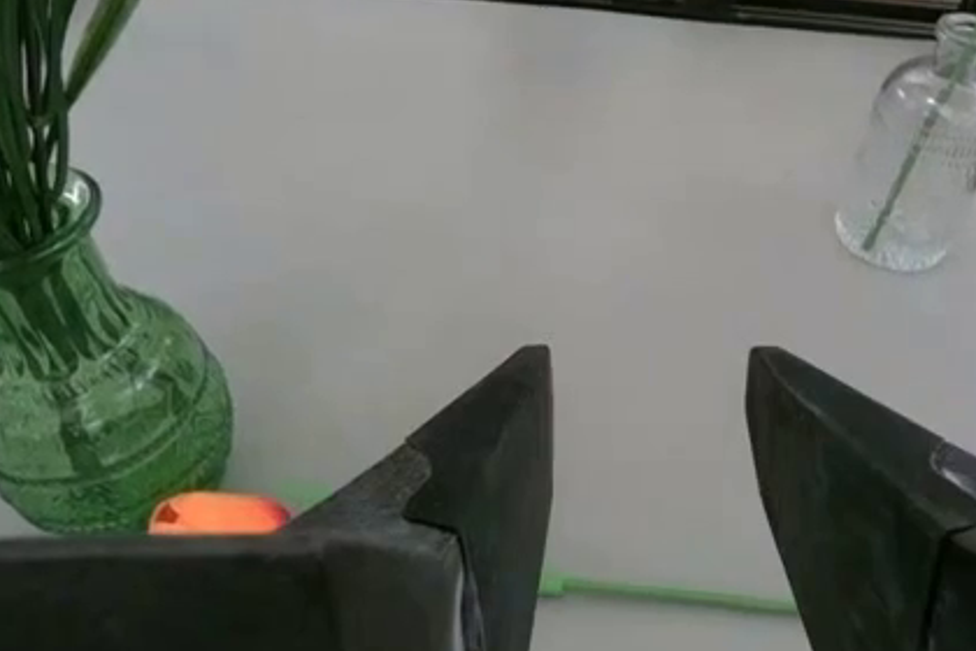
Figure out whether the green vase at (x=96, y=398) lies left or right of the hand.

left

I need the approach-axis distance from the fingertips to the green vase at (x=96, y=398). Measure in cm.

9.8 centimeters

